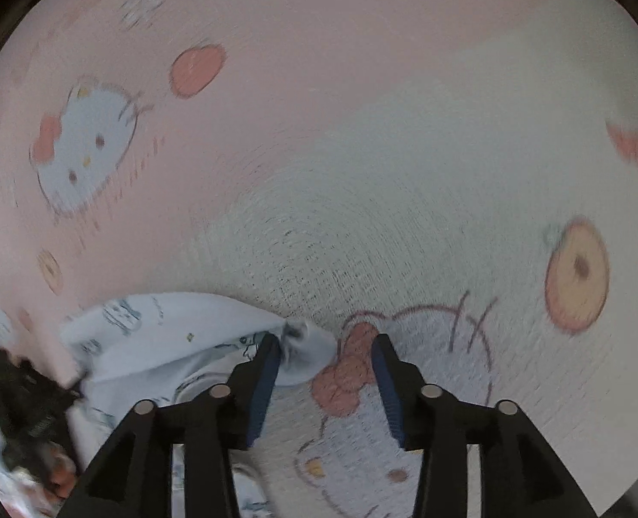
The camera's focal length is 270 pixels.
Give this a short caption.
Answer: Gripper reaching for patterned white cloth
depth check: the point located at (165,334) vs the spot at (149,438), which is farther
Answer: The point located at (165,334).
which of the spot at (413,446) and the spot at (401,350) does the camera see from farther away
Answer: The spot at (401,350).
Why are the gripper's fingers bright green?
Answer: They're black, not green.
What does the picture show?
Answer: A black two-fingered gripper is over a pink and white surface printed with cartoon cat faces, with a crumpled white patterned cloth near its left finger.
